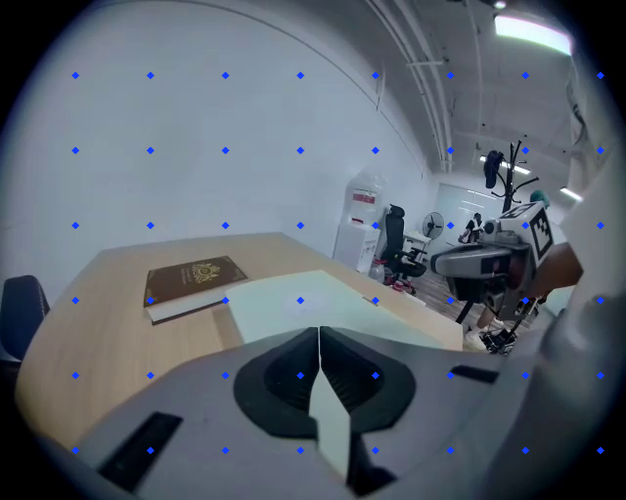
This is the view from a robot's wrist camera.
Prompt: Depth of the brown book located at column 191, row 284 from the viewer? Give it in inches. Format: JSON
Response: {"value_in": 10.1}

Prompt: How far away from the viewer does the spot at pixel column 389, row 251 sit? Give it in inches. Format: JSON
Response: {"value_in": 69.8}

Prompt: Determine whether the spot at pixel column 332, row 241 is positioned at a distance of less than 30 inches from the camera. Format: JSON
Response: {"value": false}

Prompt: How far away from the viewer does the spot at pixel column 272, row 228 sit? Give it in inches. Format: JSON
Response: {"value_in": 35.9}

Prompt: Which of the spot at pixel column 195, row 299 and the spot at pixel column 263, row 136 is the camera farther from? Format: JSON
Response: {"value": "spot at pixel column 263, row 136"}

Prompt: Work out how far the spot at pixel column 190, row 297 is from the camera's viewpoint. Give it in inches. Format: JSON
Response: {"value_in": 9.1}

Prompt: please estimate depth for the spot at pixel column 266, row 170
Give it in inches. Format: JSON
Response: {"value_in": 29.6}

